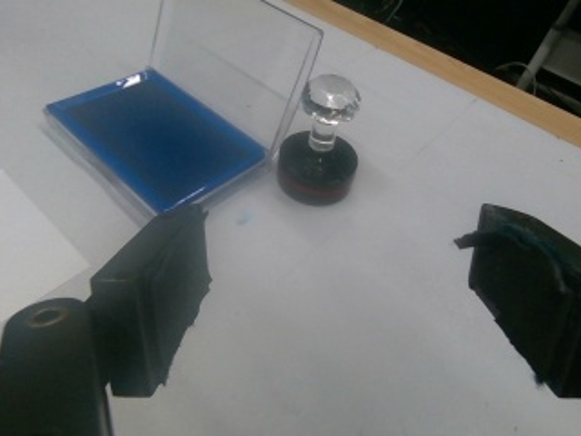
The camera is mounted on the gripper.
Query: How far are the stamp @ [316, 153] and the spot at [247, 28] from each other in inches? Round it. Digits only.
Result: 4
Query: How far from the camera would you say the stamp @ [316, 153] is in inches? Round it. Digits only.
Result: 10
Query: what is distance of the spot at [394, 66] to the camera
[inches] Round it. Digits only.
Result: 16
Query: camera to the spot at [438, 273] distance pls
[inches] Round it. Digits only.
Result: 9
